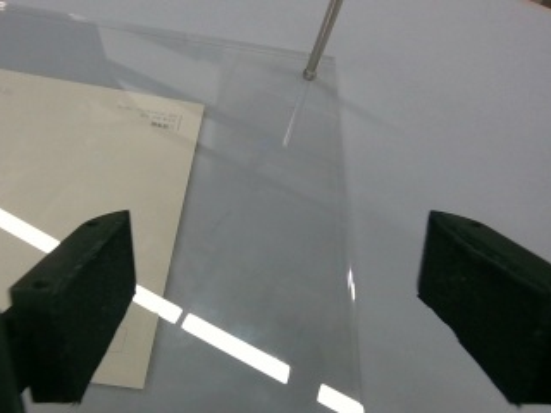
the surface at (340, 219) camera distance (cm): 17.0
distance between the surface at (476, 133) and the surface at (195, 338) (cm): 18.5
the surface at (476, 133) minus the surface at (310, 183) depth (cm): 4.0
